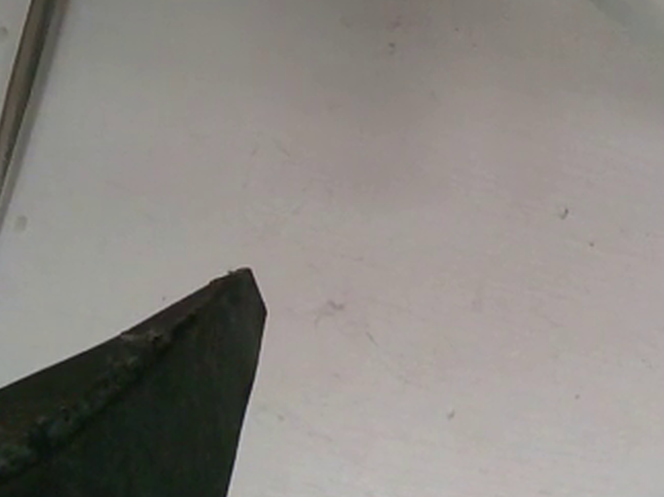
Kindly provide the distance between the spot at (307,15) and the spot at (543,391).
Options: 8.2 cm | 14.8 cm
14.8 cm
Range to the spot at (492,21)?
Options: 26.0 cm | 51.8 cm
26.0 cm
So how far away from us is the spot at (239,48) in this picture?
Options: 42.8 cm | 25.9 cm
25.9 cm
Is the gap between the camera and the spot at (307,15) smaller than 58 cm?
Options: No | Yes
Yes
